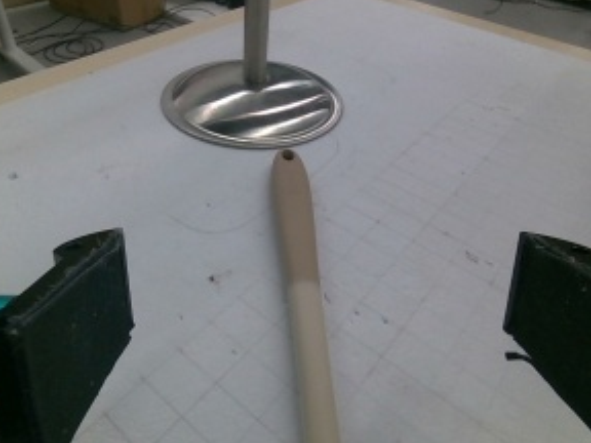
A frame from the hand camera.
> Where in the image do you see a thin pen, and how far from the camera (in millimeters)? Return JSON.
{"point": null, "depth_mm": null}
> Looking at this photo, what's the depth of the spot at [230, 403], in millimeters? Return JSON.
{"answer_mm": 183}
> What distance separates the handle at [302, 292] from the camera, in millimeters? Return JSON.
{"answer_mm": 209}
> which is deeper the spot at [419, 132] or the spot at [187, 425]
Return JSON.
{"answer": "spot at [419, 132]"}
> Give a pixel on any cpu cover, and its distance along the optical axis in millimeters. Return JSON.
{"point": null, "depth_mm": null}
